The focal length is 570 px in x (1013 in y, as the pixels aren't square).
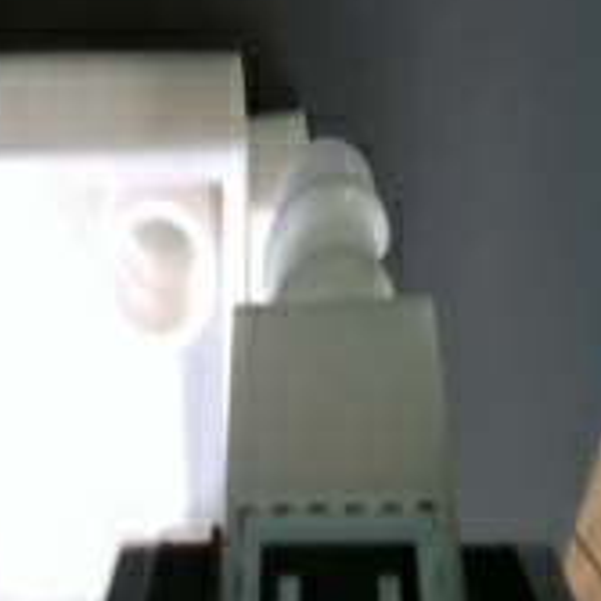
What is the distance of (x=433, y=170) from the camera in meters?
0.201

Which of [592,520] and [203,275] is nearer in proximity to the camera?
[203,275]

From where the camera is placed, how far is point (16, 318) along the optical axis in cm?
19.3

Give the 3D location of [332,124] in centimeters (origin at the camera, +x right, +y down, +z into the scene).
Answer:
(1.1, -3.3, 18.7)

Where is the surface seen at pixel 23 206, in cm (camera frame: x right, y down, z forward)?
(-8.7, -1.7, 17.7)

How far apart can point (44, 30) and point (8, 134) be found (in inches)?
0.96

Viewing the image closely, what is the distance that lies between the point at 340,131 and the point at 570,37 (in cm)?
7.8

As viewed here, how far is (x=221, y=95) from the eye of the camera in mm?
161

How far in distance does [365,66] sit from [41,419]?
13.8 cm

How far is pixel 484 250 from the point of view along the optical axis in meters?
0.218

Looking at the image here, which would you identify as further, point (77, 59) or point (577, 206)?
point (577, 206)

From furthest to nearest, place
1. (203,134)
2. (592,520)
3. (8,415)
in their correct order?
(592,520) → (8,415) → (203,134)

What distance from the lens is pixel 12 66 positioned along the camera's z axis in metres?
0.158

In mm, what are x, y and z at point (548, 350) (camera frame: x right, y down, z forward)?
(106, 12, 246)

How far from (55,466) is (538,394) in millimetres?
204

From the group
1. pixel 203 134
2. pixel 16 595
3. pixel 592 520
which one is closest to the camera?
pixel 203 134

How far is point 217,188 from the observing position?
0.527ft

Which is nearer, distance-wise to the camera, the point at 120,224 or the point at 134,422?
the point at 120,224

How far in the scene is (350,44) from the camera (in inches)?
6.98

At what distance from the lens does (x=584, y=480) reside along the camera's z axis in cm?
28.7

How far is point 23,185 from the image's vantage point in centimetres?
14.4

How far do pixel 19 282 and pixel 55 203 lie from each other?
0.023 metres
